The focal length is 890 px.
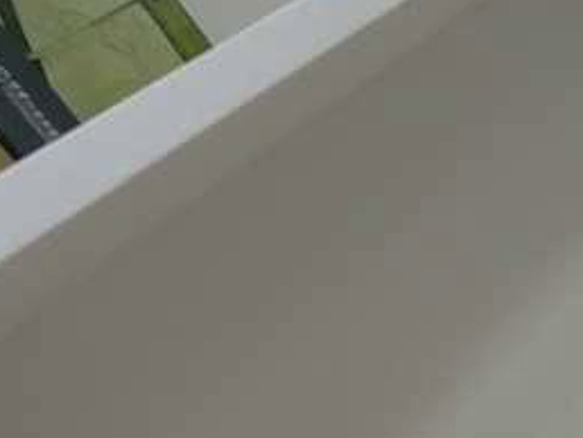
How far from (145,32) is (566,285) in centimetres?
36.4

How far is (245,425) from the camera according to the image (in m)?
0.495

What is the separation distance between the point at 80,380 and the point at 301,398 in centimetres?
12.1

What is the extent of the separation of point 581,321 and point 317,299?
0.701 feet

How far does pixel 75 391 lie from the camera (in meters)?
0.465

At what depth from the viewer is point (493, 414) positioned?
1.858 ft

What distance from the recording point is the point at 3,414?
0.448 metres

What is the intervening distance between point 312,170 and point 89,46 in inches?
7.98

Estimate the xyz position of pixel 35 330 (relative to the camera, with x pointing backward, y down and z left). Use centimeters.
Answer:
(-46.6, 5.7, 12.5)

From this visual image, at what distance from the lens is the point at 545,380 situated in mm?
593

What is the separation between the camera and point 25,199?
0.779ft

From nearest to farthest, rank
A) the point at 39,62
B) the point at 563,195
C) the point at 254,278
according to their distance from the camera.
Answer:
the point at 39,62 < the point at 254,278 < the point at 563,195

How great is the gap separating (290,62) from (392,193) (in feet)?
1.011

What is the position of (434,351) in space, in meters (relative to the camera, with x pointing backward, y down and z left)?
(-0.561, 0.084, -0.091)

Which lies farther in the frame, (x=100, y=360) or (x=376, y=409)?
(x=376, y=409)

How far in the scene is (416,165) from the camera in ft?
1.963

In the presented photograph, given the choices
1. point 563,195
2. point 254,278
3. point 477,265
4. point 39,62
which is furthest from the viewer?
point 563,195

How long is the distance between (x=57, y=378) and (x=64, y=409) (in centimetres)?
1.6

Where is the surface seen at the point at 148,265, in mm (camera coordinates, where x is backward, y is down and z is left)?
(-500, 26, 75)

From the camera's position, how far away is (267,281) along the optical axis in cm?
52.7

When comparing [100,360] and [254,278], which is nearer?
[100,360]

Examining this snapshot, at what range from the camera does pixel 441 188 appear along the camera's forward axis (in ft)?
1.972
